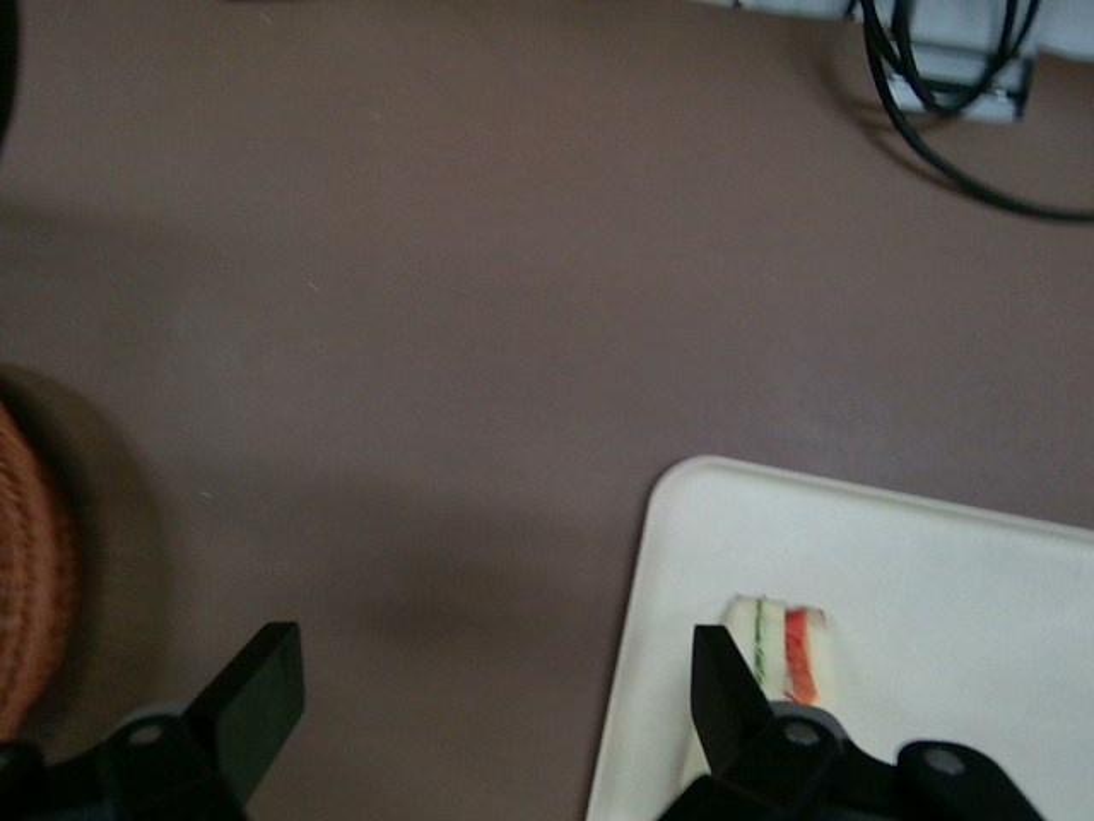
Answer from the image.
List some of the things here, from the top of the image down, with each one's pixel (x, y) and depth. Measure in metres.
brown woven basket: [38, 570], 0.341 m
white tray: [947, 621], 0.355 m

